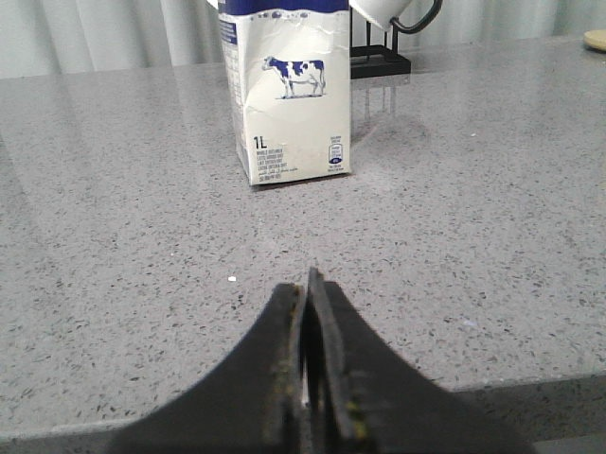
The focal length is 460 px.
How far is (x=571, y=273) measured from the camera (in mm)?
223

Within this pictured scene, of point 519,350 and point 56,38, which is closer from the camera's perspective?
point 519,350

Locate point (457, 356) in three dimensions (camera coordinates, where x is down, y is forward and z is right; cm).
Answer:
(5.9, 18.3, 6.0)

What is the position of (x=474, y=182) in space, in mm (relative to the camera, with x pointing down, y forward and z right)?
(-16, 314, 115)

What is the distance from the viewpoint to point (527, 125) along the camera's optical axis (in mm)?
400

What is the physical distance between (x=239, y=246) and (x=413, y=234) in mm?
99

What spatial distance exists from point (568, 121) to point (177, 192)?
0.33 metres

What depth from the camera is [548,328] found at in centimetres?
19.3

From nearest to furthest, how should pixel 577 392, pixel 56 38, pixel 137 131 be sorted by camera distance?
pixel 577 392 → pixel 137 131 → pixel 56 38

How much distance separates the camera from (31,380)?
0.19 m

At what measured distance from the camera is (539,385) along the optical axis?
171 mm

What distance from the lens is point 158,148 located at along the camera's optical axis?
0.41 metres

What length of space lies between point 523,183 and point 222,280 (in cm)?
20.5

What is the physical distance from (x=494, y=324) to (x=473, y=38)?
676 millimetres

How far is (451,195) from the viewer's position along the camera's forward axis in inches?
11.76

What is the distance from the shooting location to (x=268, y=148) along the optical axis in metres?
0.31

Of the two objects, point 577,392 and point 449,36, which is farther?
point 449,36
